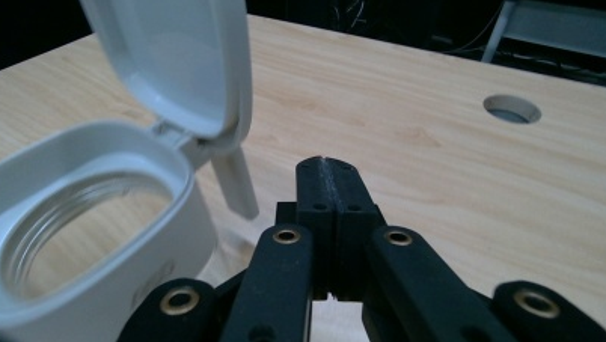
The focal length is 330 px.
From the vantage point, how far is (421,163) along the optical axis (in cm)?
27.3

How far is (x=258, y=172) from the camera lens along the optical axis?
10.58 inches

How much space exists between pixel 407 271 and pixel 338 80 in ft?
1.093

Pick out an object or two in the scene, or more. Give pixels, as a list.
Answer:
- raised lid (178, 62)

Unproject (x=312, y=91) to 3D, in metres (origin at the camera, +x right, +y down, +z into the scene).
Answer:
(0.010, -0.087, 0.357)

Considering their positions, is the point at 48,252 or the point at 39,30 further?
the point at 39,30

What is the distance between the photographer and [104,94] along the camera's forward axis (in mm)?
365

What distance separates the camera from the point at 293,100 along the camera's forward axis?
13.59 inches

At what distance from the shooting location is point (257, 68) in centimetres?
39.7

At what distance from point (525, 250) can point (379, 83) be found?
0.222 meters

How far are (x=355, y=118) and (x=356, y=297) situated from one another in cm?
25.4

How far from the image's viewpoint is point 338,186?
0.094 m

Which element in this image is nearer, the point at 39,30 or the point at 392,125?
the point at 392,125

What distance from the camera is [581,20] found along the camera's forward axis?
1.144 metres

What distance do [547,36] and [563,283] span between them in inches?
54.62

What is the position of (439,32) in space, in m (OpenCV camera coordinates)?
(0.586, -0.597, 1.421)

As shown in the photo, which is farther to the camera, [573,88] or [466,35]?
[466,35]

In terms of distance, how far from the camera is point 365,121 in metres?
0.317
